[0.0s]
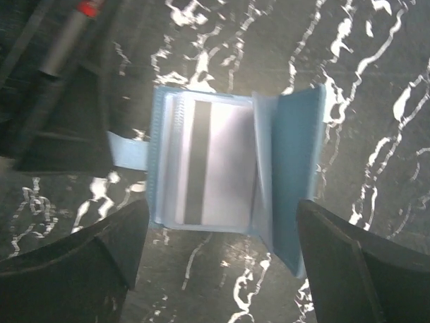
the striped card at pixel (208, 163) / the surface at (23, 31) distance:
136 millimeters
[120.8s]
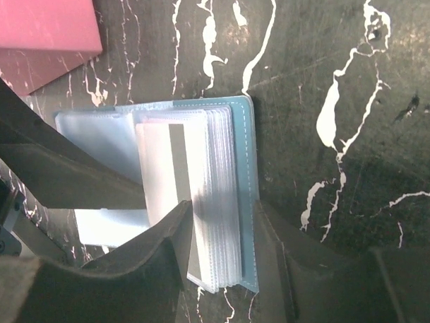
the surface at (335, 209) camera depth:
132 millimeters
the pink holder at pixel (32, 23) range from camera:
182 millimeters
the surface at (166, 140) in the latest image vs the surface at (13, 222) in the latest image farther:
the surface at (13, 222) in the latest image
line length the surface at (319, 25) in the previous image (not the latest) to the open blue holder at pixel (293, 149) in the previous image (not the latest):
104 millimeters
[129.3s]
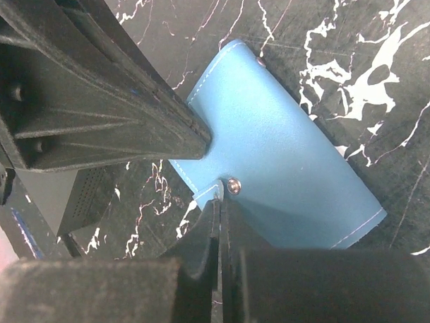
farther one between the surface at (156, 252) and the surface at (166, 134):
the surface at (156, 252)
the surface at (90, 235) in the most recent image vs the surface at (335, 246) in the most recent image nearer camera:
the surface at (335, 246) in the most recent image
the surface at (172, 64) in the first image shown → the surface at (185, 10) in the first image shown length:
40 millimeters
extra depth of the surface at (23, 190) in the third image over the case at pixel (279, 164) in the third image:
252 millimeters
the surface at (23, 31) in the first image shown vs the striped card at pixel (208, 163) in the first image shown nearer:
the surface at (23, 31) in the first image shown
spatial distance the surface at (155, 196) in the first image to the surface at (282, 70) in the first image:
135 millimeters
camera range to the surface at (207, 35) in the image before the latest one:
158 millimeters
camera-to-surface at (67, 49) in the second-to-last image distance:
198 millimeters
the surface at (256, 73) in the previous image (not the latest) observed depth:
144 millimeters
